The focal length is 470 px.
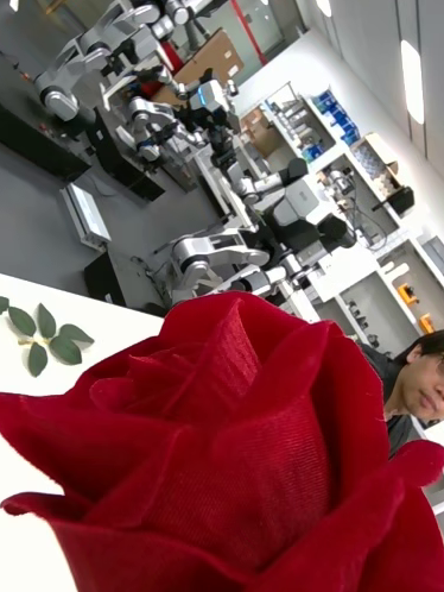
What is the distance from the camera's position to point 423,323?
4.75 meters

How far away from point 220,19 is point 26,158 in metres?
4.40

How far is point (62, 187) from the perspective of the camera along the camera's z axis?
2.82m

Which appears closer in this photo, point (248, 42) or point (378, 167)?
point (378, 167)

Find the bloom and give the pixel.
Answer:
(236, 498)

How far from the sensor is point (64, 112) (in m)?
2.70

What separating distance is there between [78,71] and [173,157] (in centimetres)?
231.0

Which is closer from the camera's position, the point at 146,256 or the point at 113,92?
the point at 146,256

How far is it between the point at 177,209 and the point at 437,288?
2822 millimetres

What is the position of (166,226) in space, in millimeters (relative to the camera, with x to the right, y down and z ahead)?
(-488, -613, 4190)

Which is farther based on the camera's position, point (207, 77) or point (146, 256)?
point (207, 77)

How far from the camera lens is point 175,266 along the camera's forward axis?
7.280 ft

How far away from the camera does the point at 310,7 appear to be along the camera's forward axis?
583.9cm

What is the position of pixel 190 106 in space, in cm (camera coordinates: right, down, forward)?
(-24.7, -149.4, 375.1)

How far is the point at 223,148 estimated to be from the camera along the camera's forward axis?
6.806ft

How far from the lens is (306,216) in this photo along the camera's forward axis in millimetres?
2198

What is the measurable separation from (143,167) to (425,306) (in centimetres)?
314.5

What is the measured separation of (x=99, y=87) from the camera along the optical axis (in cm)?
475.3
